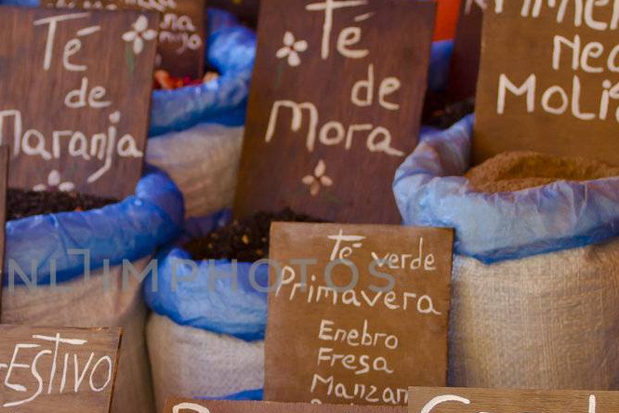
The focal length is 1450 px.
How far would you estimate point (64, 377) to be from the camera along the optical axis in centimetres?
163

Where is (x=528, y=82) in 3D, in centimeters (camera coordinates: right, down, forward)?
(30, -17, 202)

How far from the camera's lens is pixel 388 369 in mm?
1794

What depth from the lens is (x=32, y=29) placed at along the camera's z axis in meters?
2.16

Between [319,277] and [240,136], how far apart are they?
1.74 feet

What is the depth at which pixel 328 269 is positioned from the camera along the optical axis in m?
1.81

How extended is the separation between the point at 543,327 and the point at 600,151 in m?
0.32

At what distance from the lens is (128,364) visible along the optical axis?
1960mm

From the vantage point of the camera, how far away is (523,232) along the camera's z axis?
5.70 feet

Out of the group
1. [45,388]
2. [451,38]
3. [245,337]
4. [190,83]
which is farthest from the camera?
[451,38]

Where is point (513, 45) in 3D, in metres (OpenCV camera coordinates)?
(0.28, -0.22, 2.03)

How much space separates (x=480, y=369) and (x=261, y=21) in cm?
68

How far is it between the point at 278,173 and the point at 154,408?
1.31 ft

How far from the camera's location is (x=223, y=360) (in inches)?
76.4

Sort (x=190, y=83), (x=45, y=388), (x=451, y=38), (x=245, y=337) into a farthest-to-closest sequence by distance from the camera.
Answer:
(x=451, y=38)
(x=190, y=83)
(x=245, y=337)
(x=45, y=388)

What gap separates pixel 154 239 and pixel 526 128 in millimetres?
531

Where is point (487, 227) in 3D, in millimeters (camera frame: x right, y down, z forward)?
(211, 25, 1749)

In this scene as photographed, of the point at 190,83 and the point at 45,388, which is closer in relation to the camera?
the point at 45,388

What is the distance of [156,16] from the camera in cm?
214

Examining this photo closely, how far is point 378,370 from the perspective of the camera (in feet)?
5.89

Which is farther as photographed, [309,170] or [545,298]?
[309,170]

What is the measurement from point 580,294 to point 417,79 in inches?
19.2

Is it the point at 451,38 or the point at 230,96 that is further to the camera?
the point at 451,38
